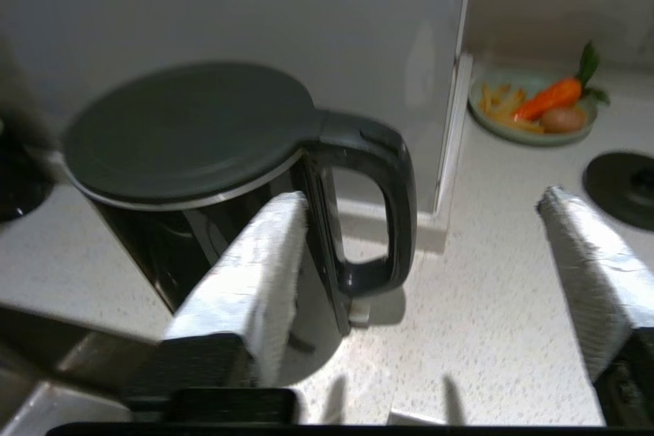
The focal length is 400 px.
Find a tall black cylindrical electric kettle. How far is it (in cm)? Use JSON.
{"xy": [211, 137], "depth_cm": 19.7}
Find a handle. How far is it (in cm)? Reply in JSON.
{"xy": [359, 146], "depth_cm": 20.3}
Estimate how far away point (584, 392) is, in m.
0.34
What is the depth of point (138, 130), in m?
0.20
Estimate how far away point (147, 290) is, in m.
0.40
